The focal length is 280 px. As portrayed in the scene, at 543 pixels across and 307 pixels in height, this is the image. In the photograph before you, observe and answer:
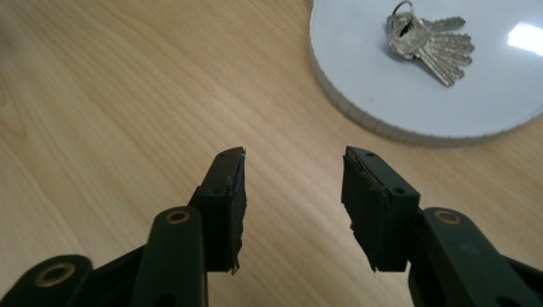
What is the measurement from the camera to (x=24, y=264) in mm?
176

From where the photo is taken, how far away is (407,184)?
0.248ft

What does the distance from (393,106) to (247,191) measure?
106 mm

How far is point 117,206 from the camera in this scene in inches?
7.21

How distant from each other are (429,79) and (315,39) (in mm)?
81

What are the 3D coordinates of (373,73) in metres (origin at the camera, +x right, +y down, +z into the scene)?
(0.068, -0.053, 0.185)

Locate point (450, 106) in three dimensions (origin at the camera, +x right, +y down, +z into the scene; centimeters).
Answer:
(11.1, -2.9, 17.1)

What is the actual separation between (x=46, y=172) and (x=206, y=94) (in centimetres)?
12.7

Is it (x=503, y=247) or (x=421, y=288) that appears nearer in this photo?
(x=421, y=288)

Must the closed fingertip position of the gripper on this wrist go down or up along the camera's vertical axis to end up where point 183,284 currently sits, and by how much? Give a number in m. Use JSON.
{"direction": "down", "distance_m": 0.017}

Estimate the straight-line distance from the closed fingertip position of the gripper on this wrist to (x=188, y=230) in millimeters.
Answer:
57

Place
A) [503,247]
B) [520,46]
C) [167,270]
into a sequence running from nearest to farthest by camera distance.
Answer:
[167,270] < [503,247] < [520,46]

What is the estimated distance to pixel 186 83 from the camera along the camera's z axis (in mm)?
211

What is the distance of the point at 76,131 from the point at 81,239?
0.081 meters

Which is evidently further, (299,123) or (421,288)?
(299,123)

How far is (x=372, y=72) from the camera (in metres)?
0.185

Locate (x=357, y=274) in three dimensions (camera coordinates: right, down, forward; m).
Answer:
(0.049, 0.068, 0.155)

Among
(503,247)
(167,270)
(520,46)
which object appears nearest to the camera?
(167,270)

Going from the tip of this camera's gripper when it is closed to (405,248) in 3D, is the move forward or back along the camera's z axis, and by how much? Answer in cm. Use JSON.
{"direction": "back", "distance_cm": 3.9}

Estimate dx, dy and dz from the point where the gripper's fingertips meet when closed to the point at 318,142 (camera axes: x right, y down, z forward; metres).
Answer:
(0.022, -0.014, 0.072)

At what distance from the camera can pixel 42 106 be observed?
21.8cm

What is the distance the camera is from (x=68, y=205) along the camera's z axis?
0.187m

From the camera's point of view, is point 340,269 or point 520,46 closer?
point 340,269

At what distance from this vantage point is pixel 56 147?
0.204 m

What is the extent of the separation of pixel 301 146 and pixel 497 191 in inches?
4.67

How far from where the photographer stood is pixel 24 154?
0.672ft

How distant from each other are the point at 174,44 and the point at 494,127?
0.760 feet
